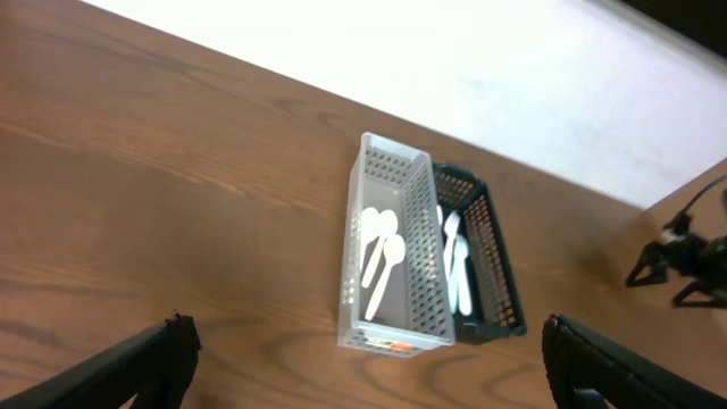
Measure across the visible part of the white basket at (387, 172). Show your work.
Real span ≈ 13.6 cm
Edge pixels: (344, 241), (440, 249)
Apparent span = √((440 - 344)² + (249 - 241)²) = 96 px
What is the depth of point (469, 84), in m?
0.777
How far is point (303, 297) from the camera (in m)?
0.485
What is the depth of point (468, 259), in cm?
62.6
